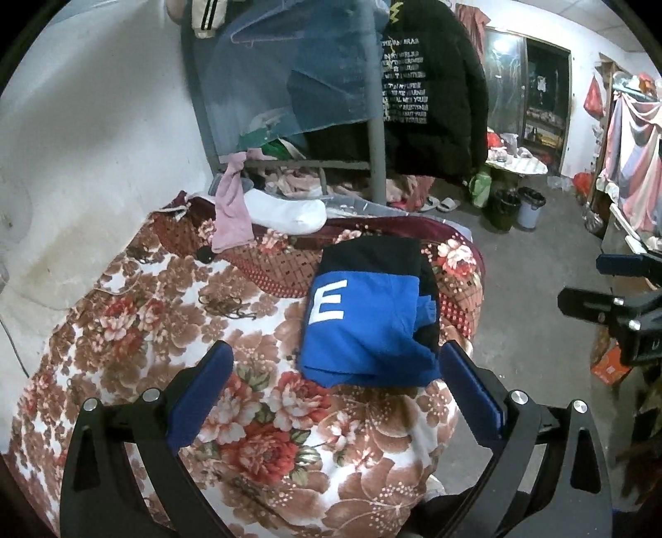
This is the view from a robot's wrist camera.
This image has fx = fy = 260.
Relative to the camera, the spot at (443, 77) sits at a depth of 49.9 cm.
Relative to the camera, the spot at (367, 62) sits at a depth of 51.9 cm.
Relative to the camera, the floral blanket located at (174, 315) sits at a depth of 65.4 cm.
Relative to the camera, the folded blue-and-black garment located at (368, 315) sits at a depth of 45.3 cm.
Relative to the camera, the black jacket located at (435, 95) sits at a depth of 54.6 cm.
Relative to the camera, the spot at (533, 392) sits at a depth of 82.5 cm.
